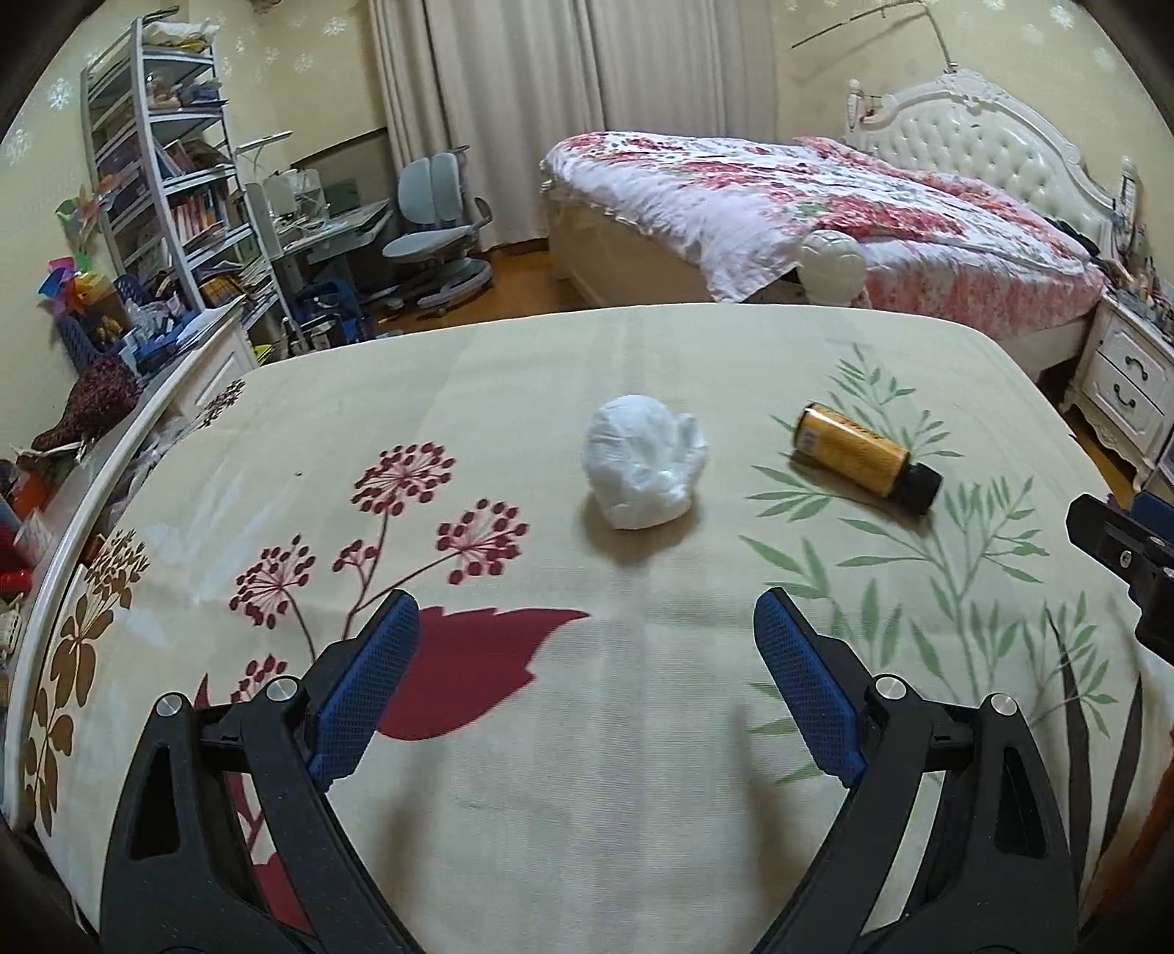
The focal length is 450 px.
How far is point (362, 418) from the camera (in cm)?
26.0
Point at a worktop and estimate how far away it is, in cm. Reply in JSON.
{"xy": [513, 843], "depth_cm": 9.5}
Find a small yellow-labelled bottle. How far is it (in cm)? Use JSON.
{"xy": [866, 456], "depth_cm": 16.1}
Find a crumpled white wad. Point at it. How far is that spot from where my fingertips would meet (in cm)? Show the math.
Where the fingertips would meet: at (587, 592), depth ~ 13.1 cm
Crumpled white wad: at (645, 461), depth ~ 15.8 cm
Forward = object depth - fingertip depth = 15.8 - 13.1 = 2.7 cm
Right of the fingertips ~ 2.0 cm
Down from the fingertips ~ -3.9 cm
Total distance = sqrt(forward**2 + right**2 + down**2) = sqrt(2.7**2 + 2.0**2 + (-3.9)**2) = 5.1 cm
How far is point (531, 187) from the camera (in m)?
2.28
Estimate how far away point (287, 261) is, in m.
1.44
